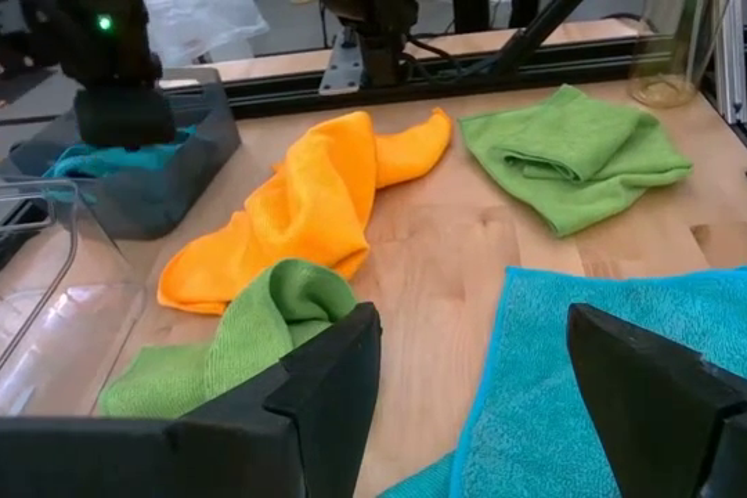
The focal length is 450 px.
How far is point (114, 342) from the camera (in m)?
0.353
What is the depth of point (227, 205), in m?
0.457
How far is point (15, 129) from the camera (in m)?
2.562
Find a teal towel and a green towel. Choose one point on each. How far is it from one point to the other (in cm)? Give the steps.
Teal towel: pixel (86, 161), depth: about 39.5 cm
Green towel: pixel (574, 152), depth: about 40.2 cm
Offset across the image: about 43.6 cm
Depth offset = 40.2 - 39.5 = 0.7 cm
Distance = sqrt(offset across the image^2 + depth offset^2) = sqrt(43.6^2 + 0.7^2) = 43.6 cm
